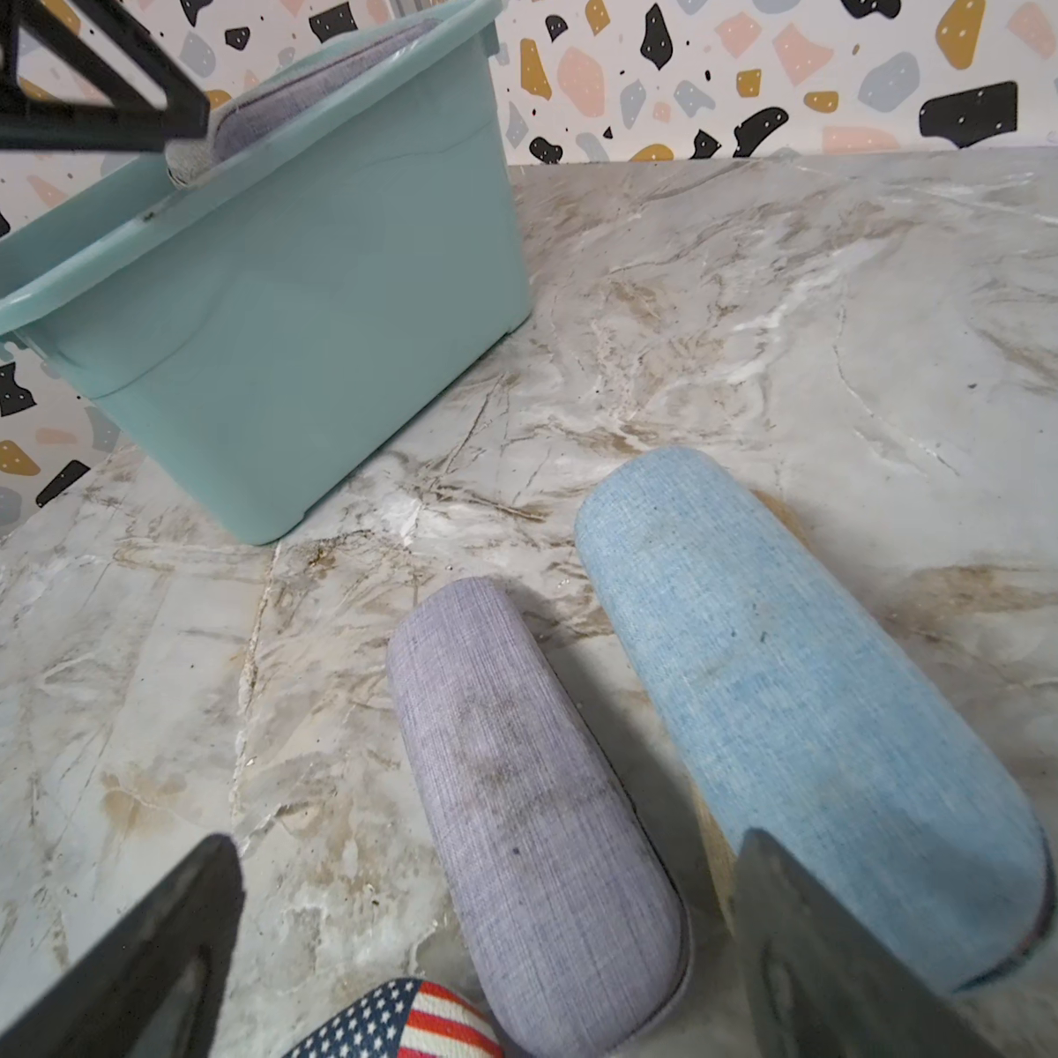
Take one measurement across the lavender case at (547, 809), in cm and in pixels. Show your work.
True span ≈ 5.9 cm
Edge pixels: (442, 862), (616, 775)
Apparent span = √((616 - 442)² + (862 - 775)²) = 195 px
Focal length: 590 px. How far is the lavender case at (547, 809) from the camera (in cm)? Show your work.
Depth = focal length · true span / apparent span = 590 · 5.9 / 195 = 17.9 cm
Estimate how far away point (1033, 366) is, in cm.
26.3
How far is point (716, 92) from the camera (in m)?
0.511
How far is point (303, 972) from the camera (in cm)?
20.8
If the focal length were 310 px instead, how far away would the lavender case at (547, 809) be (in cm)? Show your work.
Depth = focal length · true span / apparent span = 310 · 5.9 / 195 = 9.4 cm
